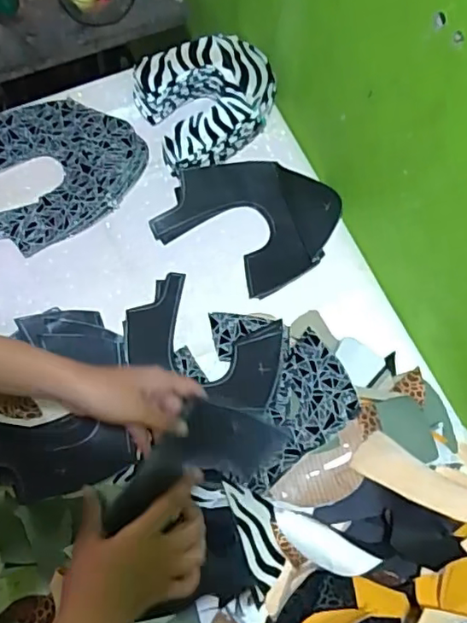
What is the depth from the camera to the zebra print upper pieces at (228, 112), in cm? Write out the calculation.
Edge pixels: (139, 111), (269, 62)
Physical size parallel to the image plane ≈ 18.5 cm
Size in the image = √((269 - 139)² + (111 - 62)²) = 139 px
Focal length ≈ 560 px
Distance = focal length · physical size / size in the image = 560 · 18.5 / 139 = 74.5 cm
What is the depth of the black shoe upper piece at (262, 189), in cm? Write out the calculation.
Edge pixels: (179, 174), (320, 260)
Physical size parallel to the image plane ≈ 21.2 cm
Size in the image = √((320 - 179)² + (260 - 174)²) = 165 px
Distance = focal length · physical size / size in the image = 560 · 21.2 / 165 = 72.0 cm
